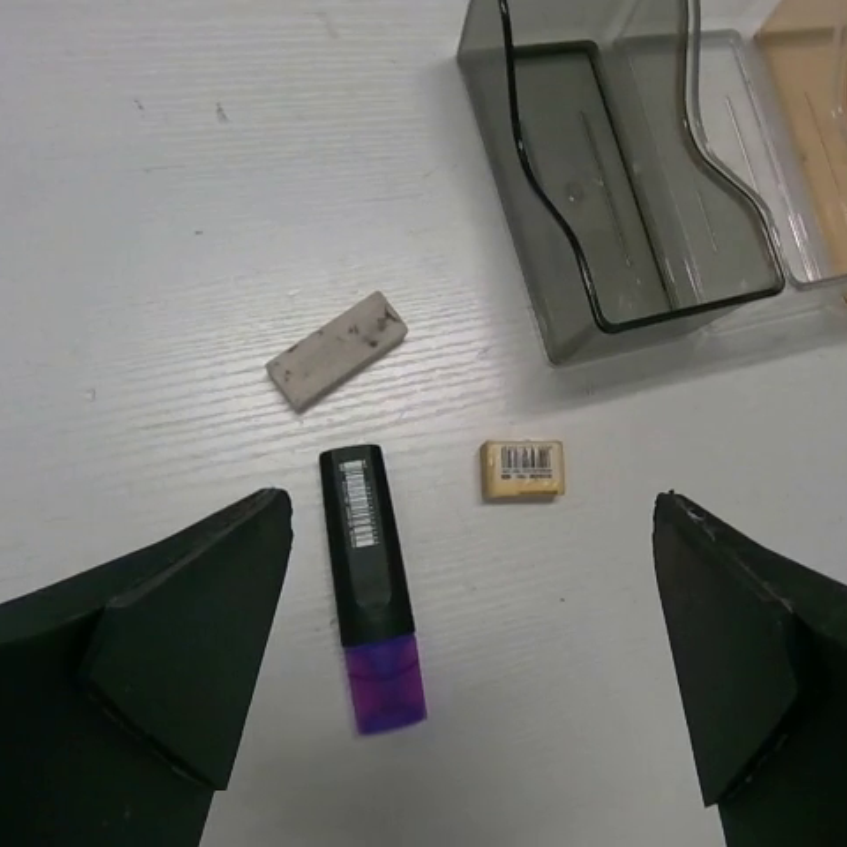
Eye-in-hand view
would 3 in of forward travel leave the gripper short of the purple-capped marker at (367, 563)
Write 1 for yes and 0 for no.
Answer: 0
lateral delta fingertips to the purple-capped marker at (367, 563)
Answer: Probably 4.1 cm left.
